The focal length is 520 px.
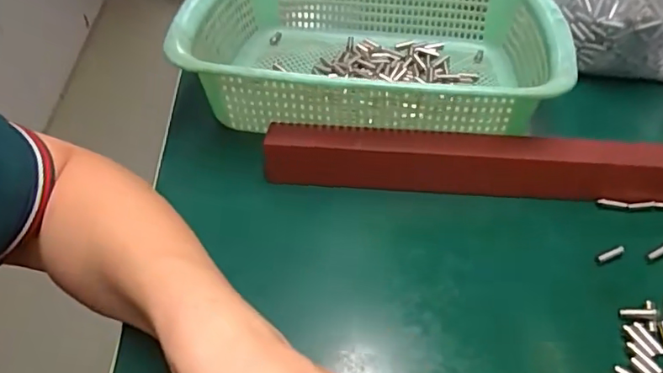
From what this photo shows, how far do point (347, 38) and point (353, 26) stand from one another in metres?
0.02

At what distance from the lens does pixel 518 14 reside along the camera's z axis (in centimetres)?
46.9

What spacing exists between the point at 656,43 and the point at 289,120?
33.5 centimetres

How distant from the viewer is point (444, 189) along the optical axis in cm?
38.4

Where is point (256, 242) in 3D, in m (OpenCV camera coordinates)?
(-0.055, 0.042, 0.401)

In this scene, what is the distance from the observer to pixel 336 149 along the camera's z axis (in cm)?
36.6

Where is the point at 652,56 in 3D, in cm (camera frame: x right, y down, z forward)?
(29.4, -11.9, 45.2)

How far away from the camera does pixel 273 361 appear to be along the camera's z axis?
8.34 inches

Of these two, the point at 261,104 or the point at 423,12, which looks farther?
the point at 423,12

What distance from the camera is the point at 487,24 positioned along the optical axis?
1.682ft

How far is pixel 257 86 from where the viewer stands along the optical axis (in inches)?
14.50

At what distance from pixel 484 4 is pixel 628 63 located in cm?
14.8

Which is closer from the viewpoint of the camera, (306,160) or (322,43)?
(306,160)

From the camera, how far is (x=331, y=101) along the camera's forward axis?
1.218ft

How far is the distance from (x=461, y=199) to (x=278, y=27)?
0.27 metres

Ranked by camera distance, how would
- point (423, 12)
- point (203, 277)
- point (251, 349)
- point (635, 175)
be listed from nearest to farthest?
1. point (251, 349)
2. point (203, 277)
3. point (635, 175)
4. point (423, 12)

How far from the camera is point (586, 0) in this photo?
453mm

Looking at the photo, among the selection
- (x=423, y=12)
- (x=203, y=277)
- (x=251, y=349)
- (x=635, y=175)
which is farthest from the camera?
(x=423, y=12)

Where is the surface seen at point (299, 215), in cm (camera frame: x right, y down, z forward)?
(-2.3, 2.2, 39.7)

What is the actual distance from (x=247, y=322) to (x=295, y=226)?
0.565 ft

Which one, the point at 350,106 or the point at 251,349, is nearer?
the point at 251,349

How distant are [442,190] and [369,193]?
0.06 meters

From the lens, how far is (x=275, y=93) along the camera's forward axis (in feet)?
1.22
